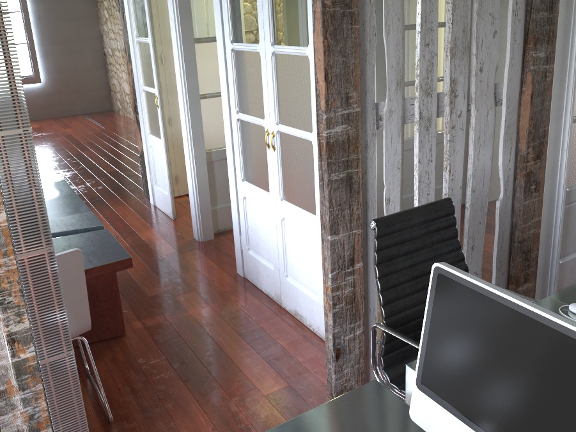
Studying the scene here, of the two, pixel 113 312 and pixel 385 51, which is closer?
pixel 385 51

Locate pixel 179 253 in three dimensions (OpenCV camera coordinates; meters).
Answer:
(-0.85, 0.29, 4.50)

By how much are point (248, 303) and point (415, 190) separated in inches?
58.9

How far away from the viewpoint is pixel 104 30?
10.6m

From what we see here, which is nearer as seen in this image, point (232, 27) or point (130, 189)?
point (232, 27)

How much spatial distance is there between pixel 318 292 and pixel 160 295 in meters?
1.23

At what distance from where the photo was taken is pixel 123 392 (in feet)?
9.61

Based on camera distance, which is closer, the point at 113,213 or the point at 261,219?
the point at 261,219

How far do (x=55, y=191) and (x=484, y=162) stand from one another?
285 centimetres

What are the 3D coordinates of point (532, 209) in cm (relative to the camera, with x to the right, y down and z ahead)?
(136, -3, 312)

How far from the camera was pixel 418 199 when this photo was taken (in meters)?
2.69

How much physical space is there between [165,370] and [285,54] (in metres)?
1.79

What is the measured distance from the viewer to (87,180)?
21.7ft

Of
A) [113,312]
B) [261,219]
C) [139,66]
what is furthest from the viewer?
[139,66]

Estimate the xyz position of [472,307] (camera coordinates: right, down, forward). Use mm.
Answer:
(406, 202, 1254)

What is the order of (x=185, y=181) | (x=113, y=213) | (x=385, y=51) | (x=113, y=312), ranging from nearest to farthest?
(x=385, y=51) < (x=113, y=312) < (x=113, y=213) < (x=185, y=181)

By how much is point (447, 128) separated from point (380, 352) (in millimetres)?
1121

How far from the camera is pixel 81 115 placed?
10.9 meters

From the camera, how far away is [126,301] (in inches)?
150

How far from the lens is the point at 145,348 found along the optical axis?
328 cm

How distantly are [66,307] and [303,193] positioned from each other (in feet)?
4.31

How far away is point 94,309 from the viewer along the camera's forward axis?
3305 millimetres

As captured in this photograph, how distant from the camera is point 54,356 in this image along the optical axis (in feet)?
6.56
